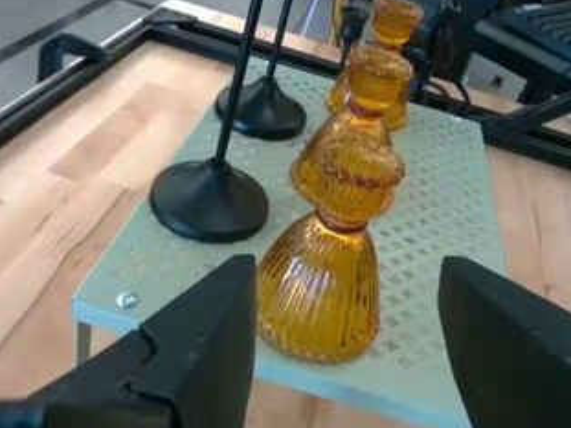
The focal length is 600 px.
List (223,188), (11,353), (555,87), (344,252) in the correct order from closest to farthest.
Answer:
(344,252), (223,188), (11,353), (555,87)

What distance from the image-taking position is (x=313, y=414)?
394 millimetres

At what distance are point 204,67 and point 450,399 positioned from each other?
558mm

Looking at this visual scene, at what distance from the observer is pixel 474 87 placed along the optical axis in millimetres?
943

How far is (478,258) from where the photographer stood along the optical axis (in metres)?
0.34

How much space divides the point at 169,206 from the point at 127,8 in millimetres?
2585

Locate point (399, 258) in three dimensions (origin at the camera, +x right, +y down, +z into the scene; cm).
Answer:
(6.4, 2.4, 33.3)

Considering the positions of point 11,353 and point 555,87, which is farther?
point 555,87

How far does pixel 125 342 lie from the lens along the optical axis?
73 millimetres

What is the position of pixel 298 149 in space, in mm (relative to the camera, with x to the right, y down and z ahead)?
(9, -43, 392)

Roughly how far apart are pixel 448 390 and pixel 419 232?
0.351ft

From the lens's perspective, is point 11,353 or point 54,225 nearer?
point 11,353

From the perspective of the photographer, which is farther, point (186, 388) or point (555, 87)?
point (555, 87)

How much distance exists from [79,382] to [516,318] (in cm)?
5.5

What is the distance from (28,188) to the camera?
1.632 feet

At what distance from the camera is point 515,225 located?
60.8 centimetres

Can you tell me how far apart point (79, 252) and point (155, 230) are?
174 mm

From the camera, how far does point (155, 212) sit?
1.030 feet

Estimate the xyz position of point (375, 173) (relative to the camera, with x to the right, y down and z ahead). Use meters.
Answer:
(0.034, -0.016, 0.225)

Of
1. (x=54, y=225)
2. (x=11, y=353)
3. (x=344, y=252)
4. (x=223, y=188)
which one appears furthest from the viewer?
(x=54, y=225)

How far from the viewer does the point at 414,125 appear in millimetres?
452

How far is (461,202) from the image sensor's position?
384mm

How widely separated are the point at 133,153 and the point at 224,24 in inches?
13.39
